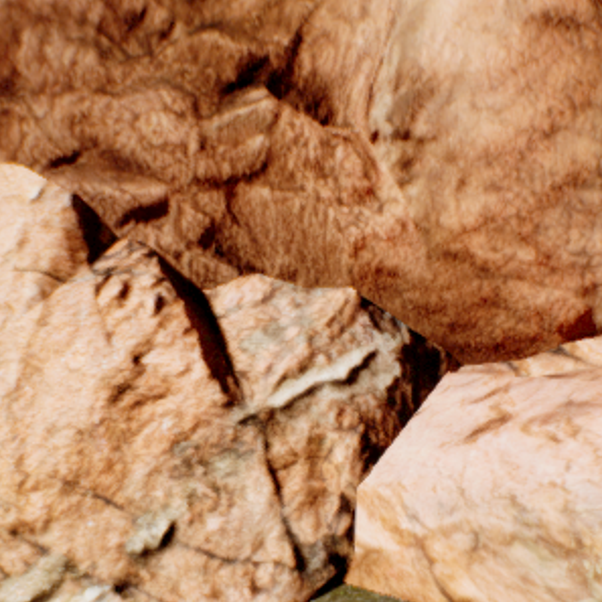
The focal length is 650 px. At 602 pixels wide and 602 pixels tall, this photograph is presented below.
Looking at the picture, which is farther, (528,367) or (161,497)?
(528,367)

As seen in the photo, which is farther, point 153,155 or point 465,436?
point 153,155

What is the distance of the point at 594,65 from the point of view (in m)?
8.67

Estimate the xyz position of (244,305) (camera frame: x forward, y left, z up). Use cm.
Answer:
(976, 80, -14)

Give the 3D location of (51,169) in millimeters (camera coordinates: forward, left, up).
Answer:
(9993, 3499, 1740)

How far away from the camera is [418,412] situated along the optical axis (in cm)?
921

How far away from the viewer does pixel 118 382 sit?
8182 millimetres

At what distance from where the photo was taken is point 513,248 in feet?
30.5

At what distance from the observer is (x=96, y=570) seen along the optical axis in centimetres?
728

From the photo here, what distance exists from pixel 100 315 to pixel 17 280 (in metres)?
1.19

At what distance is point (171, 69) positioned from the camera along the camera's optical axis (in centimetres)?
929

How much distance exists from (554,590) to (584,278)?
193 inches

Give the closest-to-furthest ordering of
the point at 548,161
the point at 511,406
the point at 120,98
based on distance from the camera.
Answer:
1. the point at 511,406
2. the point at 548,161
3. the point at 120,98

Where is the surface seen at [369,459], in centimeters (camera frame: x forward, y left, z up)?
(828, -92, -212)

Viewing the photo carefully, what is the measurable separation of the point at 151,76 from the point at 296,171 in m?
2.24

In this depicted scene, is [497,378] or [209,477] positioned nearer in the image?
[209,477]

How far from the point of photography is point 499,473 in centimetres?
715

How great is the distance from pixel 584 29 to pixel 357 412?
5533 mm

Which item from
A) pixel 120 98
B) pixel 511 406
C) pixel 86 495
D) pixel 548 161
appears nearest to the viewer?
pixel 86 495

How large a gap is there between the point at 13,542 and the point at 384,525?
436 centimetres

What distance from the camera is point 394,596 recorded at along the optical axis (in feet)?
24.1

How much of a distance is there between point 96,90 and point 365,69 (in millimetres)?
3616

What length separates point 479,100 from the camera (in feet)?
28.7
